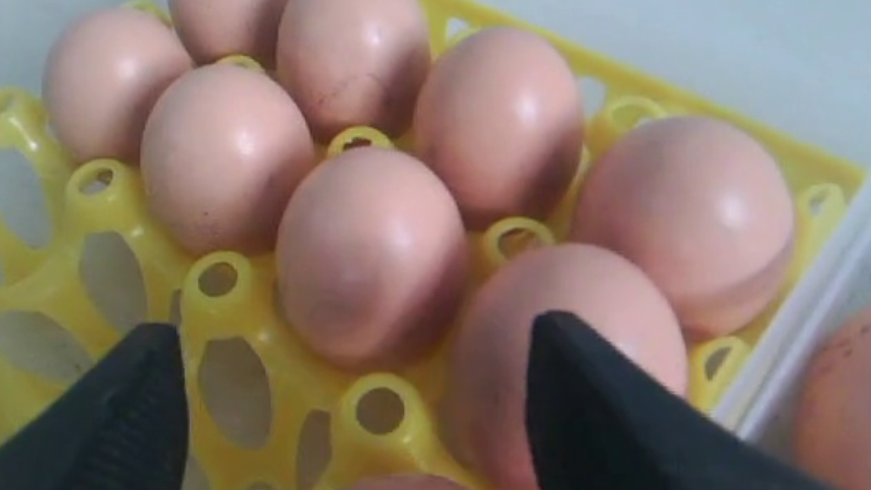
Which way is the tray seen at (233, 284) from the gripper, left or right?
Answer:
left
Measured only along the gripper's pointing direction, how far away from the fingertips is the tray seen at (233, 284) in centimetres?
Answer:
5.9
